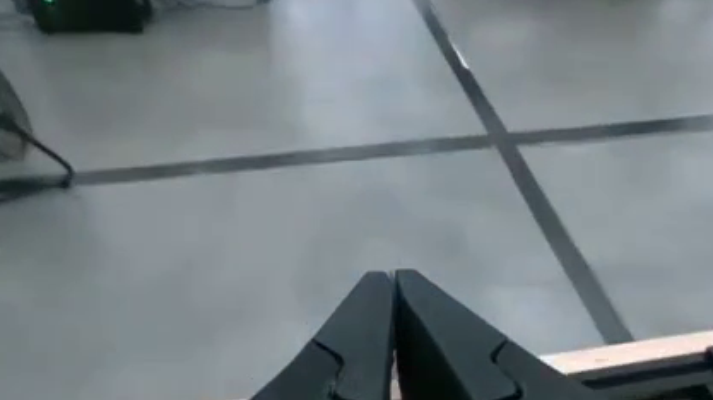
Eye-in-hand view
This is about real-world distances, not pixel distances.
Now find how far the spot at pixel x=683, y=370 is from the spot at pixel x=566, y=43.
242.4 centimetres or so.

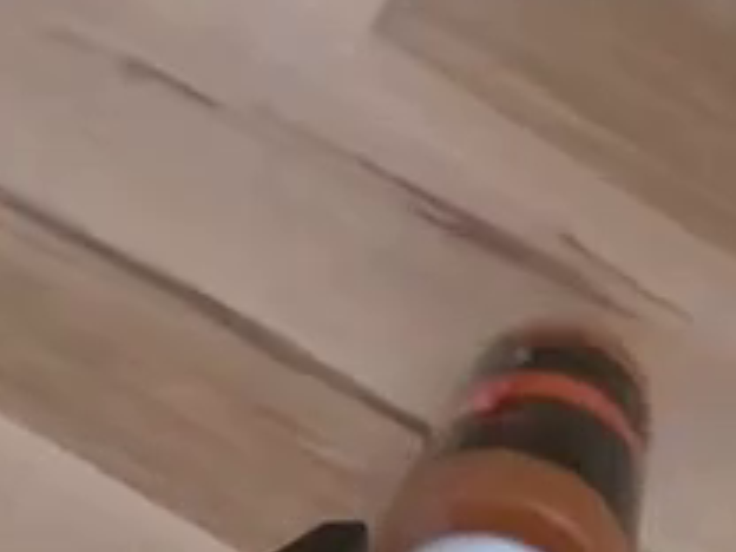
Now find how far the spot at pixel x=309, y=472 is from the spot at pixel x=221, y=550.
2.6 centimetres or so.

